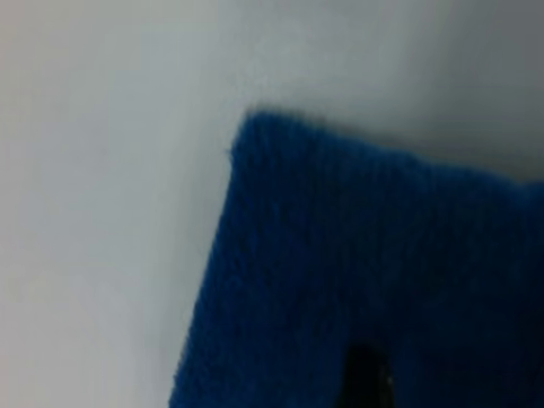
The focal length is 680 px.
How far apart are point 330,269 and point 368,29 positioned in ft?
0.141

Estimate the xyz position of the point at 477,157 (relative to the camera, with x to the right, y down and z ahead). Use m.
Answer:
(0.037, -0.008, 0.124)

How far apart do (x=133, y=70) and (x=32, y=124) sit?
0.073 feet

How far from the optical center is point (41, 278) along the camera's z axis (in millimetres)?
139

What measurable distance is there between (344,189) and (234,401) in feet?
0.151

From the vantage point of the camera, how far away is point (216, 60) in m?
0.123

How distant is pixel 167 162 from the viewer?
0.132 metres

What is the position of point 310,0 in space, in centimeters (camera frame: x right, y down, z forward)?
(0.7, -3.5, 11.7)

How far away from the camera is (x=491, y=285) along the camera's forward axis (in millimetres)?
123

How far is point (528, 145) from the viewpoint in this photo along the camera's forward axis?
123 millimetres

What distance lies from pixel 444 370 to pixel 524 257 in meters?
0.026

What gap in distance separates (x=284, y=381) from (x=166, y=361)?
2.6 cm

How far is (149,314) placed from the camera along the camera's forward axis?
0.140 metres

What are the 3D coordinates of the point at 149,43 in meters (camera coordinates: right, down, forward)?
(-0.022, -0.029, 0.125)

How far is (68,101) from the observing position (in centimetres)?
12.9

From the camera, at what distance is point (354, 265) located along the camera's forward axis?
125 millimetres

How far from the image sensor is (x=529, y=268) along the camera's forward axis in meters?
0.122

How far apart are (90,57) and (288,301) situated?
0.058m
